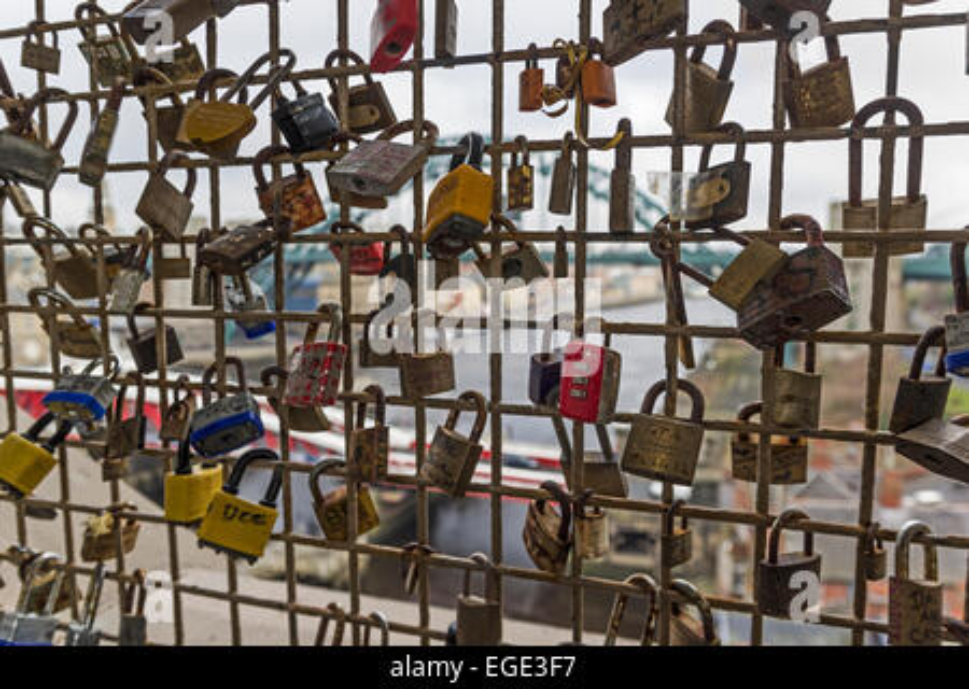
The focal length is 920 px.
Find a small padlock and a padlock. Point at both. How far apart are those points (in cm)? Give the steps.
Small padlock: pixel (916, 593), depth ≈ 45.5 cm
Padlock: pixel (903, 205), depth ≈ 47.5 cm
Difference in the image plane ≈ 19.5 cm
Depth difference = 47.5 − 45.5 = 2.0 cm
Straight-line distance = √(difference in the image plane² + depth difference²) = √(19.5² + 2.0²) = 19.6 cm
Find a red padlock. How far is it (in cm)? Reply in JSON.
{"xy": [588, 382], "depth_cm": 49.0}
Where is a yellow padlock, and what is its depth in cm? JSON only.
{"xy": [459, 203], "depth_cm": 49.6}
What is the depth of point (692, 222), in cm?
49.4
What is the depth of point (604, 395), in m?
0.492
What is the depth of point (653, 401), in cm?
51.4
